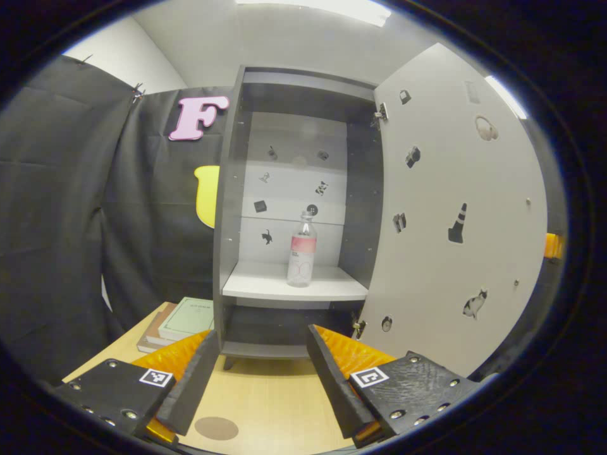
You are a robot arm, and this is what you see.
Point to a pink label, then give the depth in inches. Write "NOT_FOUND" for anything that's not in the picture.

(301, 249), 20 inches

